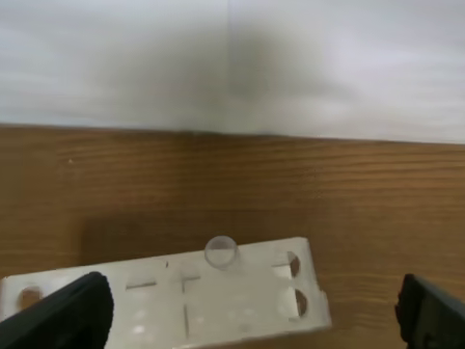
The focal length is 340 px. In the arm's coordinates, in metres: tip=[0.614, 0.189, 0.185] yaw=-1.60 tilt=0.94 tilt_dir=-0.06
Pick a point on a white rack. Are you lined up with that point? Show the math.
White rack: pixel (173, 302)
Spot straight below the gripper: (244, 322)
Gap right in the picture ≈ -0.040 m
Gap up in the picture ≈ 0.009 m
Picture right, in the arm's axes = (cos(yaw), sin(yaw)) = (cos(-1.60), sin(-1.60)) = (-0.029, -1.000)
Picture up, in the arm's axes = (-sin(yaw), cos(yaw)) = (1.000, -0.029)
Move = gap right × picture right + gap up × picture up = -0.040 × (-0.029, -1.000) + 0.009 × (1.000, -0.029) = (0.010, 0.040) m
New position = tip + move = (0.614, 0.189) + (0.010, 0.040) = (0.624, 0.229) m
Distance to move = √(0.010² + 0.040²) = 0.041 m
Lined up (within 0.02 m)? 0.041 ≥ 0.02, so no
